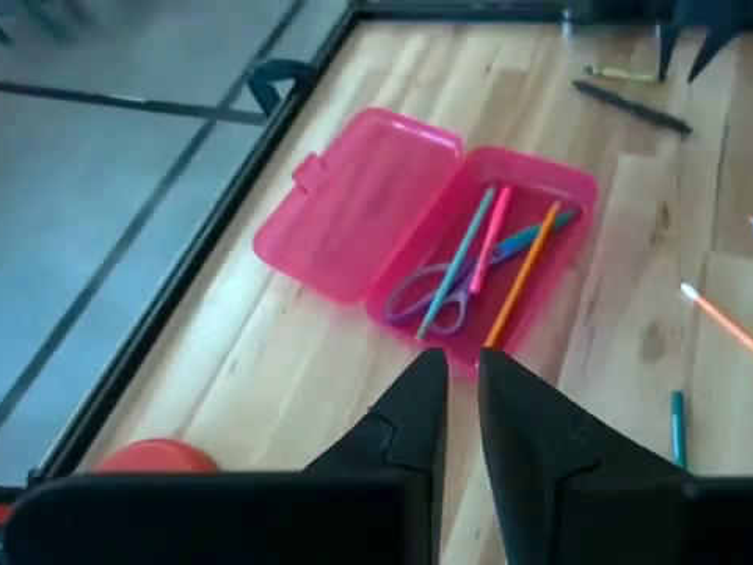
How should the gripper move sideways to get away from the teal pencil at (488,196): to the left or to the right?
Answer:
left
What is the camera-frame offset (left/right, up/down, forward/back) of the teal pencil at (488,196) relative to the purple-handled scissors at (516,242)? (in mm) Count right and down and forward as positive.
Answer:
(-21, -49, 38)
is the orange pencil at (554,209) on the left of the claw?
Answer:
no
